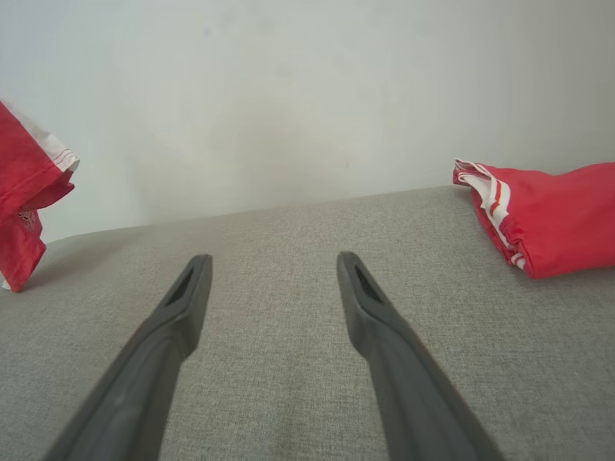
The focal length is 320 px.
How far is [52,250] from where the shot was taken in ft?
1.52

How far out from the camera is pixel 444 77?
1.448 ft

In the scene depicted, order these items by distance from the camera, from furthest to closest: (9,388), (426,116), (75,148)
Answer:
(75,148), (426,116), (9,388)

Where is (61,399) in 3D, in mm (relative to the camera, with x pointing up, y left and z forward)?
(-119, 172, 203)

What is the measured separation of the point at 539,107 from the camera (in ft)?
1.45

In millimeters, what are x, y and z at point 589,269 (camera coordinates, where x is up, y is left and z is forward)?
(-26, -185, 211)

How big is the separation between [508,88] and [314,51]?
27.1 centimetres

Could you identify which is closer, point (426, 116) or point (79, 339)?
point (79, 339)

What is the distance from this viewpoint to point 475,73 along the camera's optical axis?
433 mm

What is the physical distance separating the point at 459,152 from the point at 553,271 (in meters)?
0.34

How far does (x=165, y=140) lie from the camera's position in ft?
1.80

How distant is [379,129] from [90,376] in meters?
0.47

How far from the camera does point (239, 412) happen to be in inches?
6.84

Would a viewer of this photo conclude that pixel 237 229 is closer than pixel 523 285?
No

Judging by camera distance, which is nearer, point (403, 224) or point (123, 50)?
point (403, 224)

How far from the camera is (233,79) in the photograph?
479mm

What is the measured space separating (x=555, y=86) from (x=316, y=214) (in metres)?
0.37

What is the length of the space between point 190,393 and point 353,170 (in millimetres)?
420

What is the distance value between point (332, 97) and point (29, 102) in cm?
58.3

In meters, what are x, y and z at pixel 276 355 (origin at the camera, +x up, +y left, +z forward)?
(-0.080, 0.020, 0.200)

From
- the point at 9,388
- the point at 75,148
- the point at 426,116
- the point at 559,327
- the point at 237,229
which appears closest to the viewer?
the point at 559,327

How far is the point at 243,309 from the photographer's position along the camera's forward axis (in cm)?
24.0

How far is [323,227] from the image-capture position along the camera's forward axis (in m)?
0.33
